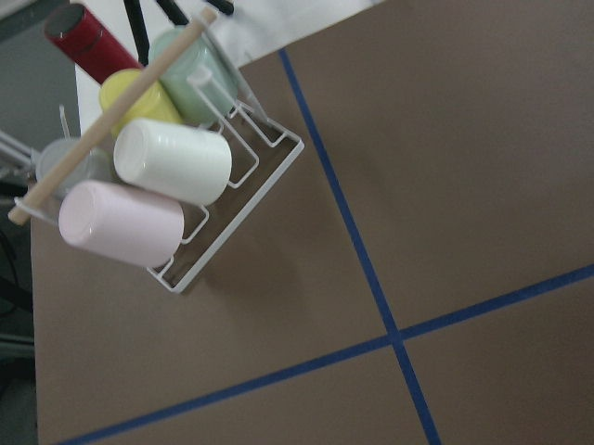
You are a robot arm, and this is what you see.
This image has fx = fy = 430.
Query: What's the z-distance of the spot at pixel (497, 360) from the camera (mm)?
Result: 373 millimetres
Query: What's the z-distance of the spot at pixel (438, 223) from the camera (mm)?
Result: 427 millimetres
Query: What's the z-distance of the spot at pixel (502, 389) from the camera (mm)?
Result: 365 millimetres
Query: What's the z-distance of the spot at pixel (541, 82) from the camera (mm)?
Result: 446 millimetres
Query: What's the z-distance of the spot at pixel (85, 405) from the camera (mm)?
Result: 465 millimetres
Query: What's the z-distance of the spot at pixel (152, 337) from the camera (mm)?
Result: 470 millimetres
